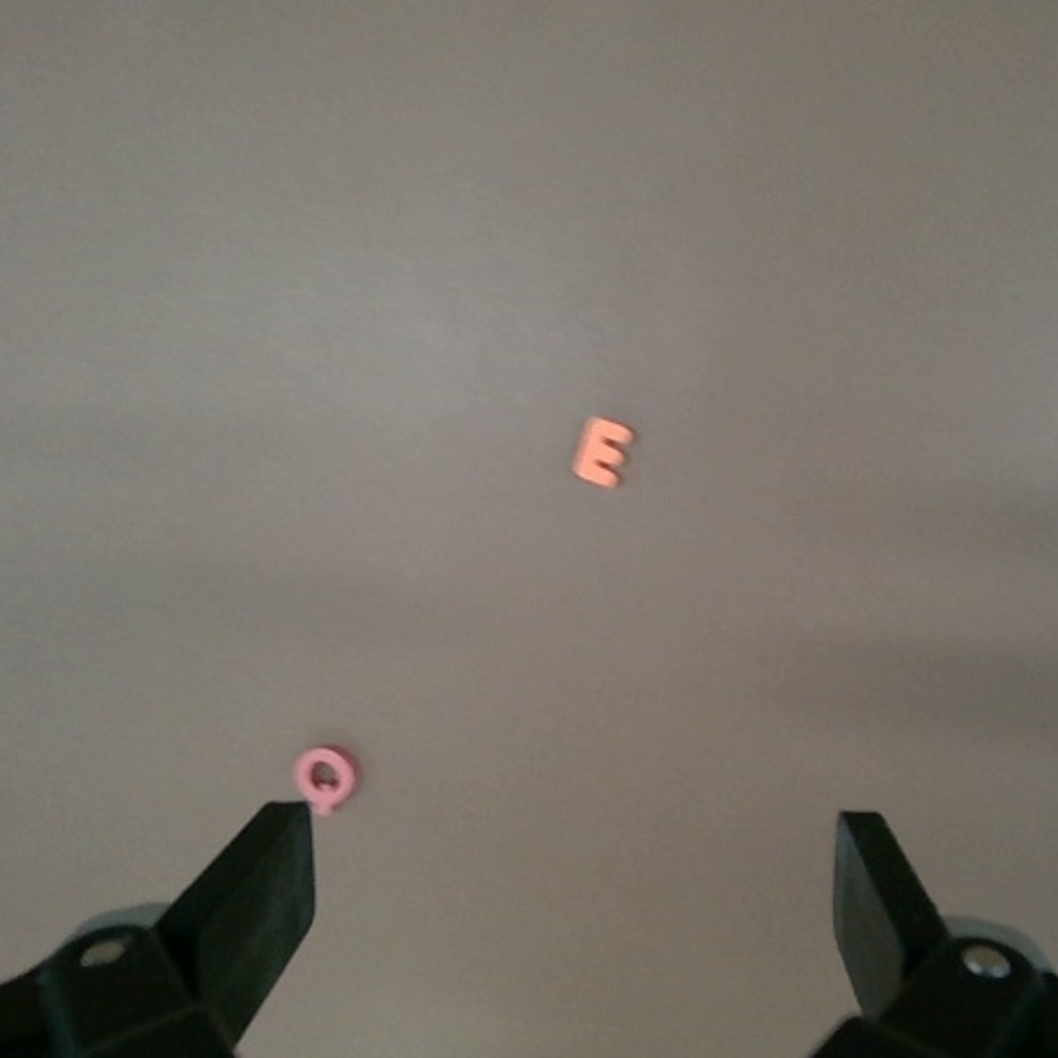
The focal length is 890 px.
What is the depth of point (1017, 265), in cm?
41.5
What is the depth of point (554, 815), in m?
0.480
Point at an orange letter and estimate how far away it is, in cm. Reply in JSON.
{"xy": [602, 455], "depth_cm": 44.8}
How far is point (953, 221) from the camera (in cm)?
41.6
